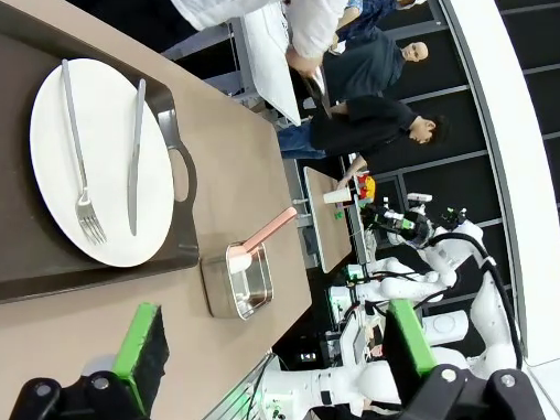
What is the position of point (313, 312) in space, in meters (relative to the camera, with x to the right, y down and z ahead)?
(0.181, 0.548, 2.091)

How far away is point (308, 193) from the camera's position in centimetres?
216.8

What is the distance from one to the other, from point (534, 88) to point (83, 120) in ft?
11.955

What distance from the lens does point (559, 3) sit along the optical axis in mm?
2728

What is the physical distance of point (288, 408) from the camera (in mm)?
1039

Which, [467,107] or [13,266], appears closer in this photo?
[13,266]

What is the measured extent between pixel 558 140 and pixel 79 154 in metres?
3.684

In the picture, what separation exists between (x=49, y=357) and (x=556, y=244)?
12.184ft

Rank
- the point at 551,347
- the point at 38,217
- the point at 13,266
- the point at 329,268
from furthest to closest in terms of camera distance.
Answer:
the point at 551,347
the point at 329,268
the point at 38,217
the point at 13,266

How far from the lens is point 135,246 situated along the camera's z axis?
46.2cm

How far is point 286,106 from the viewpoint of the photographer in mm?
1539

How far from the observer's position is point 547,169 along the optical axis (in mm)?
2929

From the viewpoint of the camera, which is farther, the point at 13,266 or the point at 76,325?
the point at 76,325

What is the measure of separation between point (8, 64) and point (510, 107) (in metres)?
3.594

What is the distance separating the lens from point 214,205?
0.729 m

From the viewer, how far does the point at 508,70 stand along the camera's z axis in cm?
297.9

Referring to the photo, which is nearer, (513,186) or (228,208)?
(228,208)

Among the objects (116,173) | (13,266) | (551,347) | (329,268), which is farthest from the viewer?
(551,347)

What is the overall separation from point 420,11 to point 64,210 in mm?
3856

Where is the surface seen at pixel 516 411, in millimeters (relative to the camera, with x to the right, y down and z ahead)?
(64, 55, 86)

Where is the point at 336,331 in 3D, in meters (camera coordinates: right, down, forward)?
(0.308, 0.655, 2.087)

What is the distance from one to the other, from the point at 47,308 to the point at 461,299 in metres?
4.004

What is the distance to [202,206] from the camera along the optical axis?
685 mm
